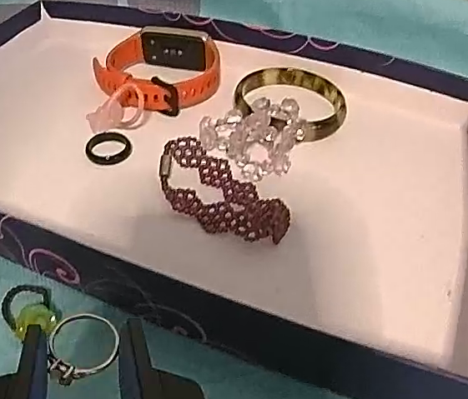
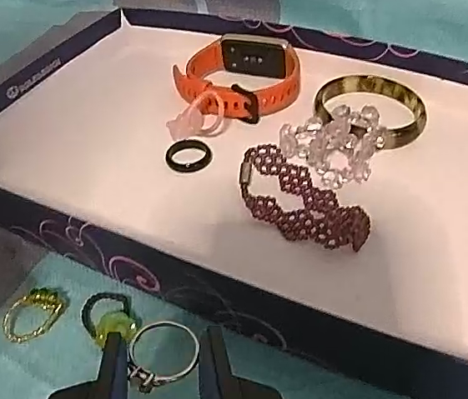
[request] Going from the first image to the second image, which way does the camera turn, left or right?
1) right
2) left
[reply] 2)
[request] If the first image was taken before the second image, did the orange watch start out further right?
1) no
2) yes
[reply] 1)
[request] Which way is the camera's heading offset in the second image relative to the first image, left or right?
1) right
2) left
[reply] 2)
